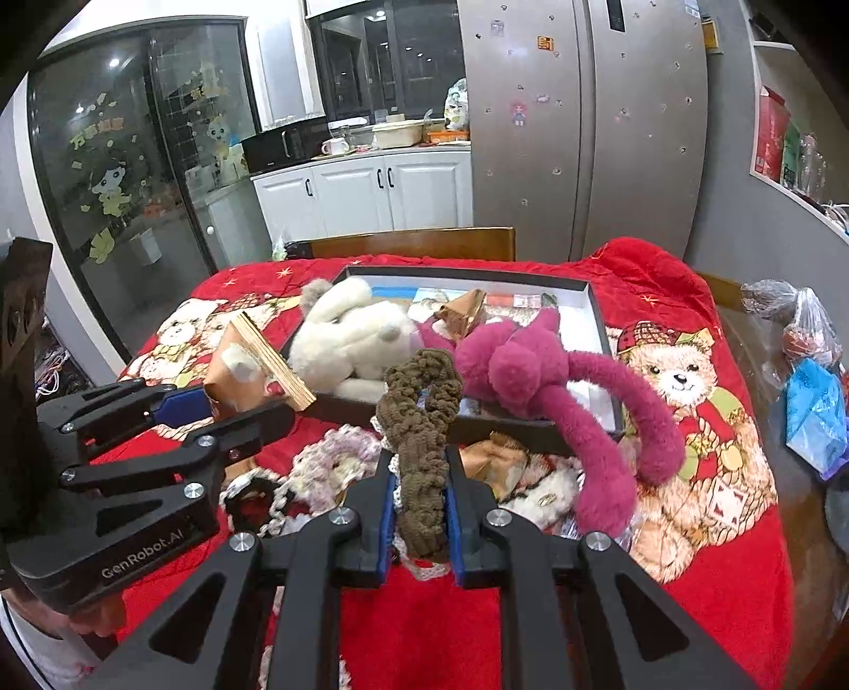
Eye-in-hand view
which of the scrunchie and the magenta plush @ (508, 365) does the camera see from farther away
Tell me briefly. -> the magenta plush
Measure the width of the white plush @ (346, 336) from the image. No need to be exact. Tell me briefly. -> Something like 96 millimetres.
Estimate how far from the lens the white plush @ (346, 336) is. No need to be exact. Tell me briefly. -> 244 millimetres from the camera.
